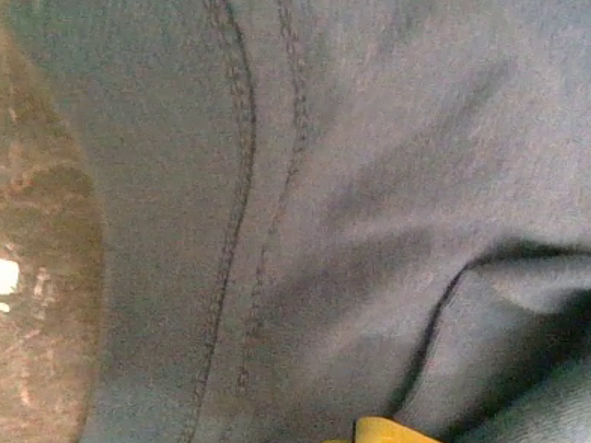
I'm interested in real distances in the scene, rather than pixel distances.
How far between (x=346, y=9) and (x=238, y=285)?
47 millimetres

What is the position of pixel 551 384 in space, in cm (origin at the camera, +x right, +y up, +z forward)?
(5.2, -3.3, 11.6)

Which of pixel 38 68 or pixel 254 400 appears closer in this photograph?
pixel 38 68

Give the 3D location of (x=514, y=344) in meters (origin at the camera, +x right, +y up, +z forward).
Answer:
(0.044, -0.025, 0.116)

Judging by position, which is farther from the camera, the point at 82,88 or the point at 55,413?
the point at 55,413

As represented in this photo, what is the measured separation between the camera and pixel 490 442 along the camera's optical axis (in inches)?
4.58

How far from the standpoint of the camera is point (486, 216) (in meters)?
0.105

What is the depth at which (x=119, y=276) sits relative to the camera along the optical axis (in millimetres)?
97

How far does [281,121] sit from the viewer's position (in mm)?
89

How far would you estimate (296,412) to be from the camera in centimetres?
10.9

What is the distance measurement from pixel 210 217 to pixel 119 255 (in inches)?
0.61

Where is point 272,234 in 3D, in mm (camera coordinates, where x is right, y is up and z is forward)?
(-4, -2, 97)

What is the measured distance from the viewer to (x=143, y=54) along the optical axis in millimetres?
84

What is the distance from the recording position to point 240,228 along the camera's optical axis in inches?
3.77

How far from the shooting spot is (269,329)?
0.104 m

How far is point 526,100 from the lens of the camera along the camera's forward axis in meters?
0.098

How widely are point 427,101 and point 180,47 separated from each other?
0.038 meters

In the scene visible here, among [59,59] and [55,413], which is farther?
[55,413]

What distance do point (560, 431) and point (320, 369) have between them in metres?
0.051

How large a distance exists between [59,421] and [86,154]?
50mm

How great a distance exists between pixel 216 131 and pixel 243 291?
28mm
